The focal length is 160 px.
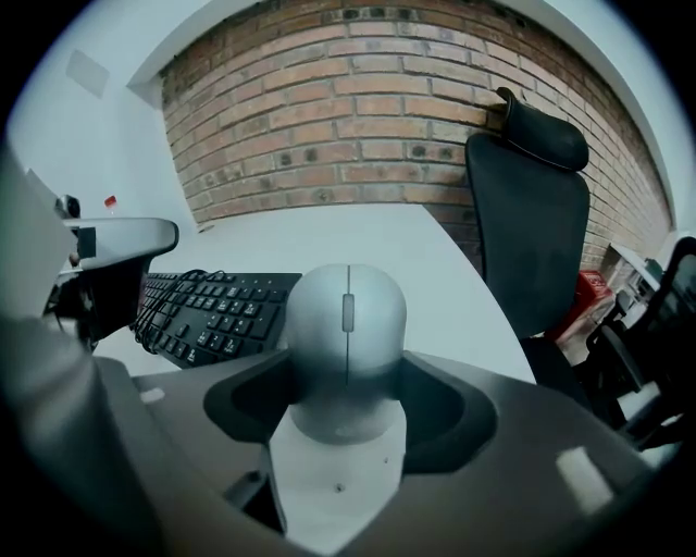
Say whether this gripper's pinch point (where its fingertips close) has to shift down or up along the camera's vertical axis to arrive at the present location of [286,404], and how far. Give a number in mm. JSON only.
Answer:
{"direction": "down", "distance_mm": 17}

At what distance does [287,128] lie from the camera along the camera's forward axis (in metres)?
0.345

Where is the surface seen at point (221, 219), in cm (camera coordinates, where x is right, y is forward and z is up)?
(-49.1, 52.9, 21.7)

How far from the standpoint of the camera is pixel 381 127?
330 mm

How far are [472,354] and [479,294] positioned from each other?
3.36 inches

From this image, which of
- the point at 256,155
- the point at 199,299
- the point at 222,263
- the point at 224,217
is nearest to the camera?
the point at 199,299

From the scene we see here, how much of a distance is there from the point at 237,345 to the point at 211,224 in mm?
621

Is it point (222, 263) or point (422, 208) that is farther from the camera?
point (422, 208)

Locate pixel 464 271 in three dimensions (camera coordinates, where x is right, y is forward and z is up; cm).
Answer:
(16.7, 20.8, 0.5)

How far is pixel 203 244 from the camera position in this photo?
0.367 meters

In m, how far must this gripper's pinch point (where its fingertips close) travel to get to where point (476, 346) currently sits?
0.134

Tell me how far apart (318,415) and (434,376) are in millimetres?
62

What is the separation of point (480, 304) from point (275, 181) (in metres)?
0.570

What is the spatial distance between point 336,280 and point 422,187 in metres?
0.470

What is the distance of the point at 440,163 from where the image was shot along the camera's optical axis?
0.361m

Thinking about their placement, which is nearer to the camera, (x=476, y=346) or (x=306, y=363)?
(x=306, y=363)

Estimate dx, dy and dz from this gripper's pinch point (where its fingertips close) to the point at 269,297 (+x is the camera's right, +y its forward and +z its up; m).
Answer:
(-0.073, 0.050, 0.031)

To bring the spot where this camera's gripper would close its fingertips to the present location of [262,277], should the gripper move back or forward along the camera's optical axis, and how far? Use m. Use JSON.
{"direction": "forward", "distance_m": 0.071}

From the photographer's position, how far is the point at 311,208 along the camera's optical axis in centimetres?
47.1

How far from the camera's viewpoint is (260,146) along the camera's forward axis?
37.4 cm

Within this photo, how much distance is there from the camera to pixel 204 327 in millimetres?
128

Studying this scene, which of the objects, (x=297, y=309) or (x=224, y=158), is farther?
(x=224, y=158)

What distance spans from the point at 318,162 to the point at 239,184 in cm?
28.2

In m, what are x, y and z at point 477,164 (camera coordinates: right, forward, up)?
(0.255, 0.237, 0.217)

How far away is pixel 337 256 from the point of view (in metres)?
0.260

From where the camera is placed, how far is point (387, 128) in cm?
32.9

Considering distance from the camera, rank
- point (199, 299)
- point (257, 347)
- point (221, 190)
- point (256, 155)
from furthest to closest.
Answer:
point (221, 190)
point (256, 155)
point (199, 299)
point (257, 347)
